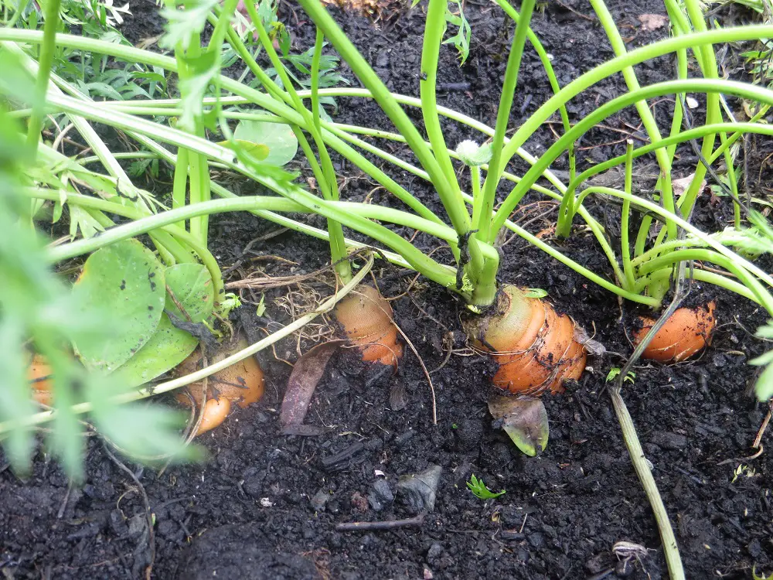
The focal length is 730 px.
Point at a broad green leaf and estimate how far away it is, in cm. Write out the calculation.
Position in the image: (125, 300)
Opposite edges: (110, 371), (131, 240)
Apparent size = sqrt((131 - 110)^2 + (371 - 240)^2) = 133 px
True size: about 4.9 cm
Depth = focal length * true size / apparent size = 730 * 4.9 / 133 = 26.9 cm
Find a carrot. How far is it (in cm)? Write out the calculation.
Position in the image: (528, 344)
Opposite edges: (489, 313), (577, 378)
Apparent size = sqrt((577 - 489)^2 + (378 - 313)^2) = 109 px
True size: about 4.8 cm
Depth = focal length * true size / apparent size = 730 * 4.8 / 109 = 32.1 cm
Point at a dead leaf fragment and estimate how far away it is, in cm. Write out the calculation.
Position in the image: (305, 382)
Opposite edges: (283, 424), (330, 340)
Apparent size = sqrt((330 - 283)^2 + (424 - 340)^2) = 96 px
True size: about 4.0 cm
Depth = focal length * true size / apparent size = 730 * 4.0 / 96 = 30.4 cm
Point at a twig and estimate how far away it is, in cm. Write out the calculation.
Position in the image: (381, 524)
Opposite edges: (335, 528), (423, 520)
Apparent size = sqrt((423 - 335)^2 + (528 - 520)^2) = 88 px
True size: about 3.4 cm
Depth = focal length * true size / apparent size = 730 * 3.4 / 88 = 28.2 cm
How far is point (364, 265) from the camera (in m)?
0.32
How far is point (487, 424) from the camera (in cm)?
31.6
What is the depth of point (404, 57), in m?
0.44
